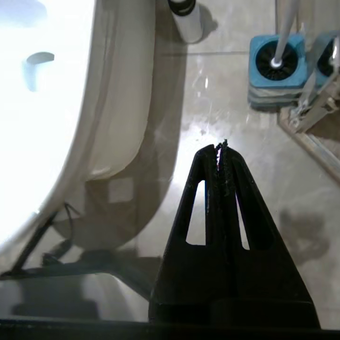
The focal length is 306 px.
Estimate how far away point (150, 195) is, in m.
0.760
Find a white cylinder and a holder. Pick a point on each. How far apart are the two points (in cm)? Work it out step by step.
White cylinder: at (188, 21), depth: about 67.4 cm
Holder: at (278, 77), depth: about 57.1 cm
Offset in the image plane: about 23.1 cm
Depth offset = 67.4 - 57.1 = 10.3 cm
Total distance = sqrt(offset in the image plane^2 + depth offset^2) = sqrt(23.1^2 + 10.3^2) = 25.3 cm
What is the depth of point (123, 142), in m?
0.714
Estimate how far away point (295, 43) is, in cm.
56.1
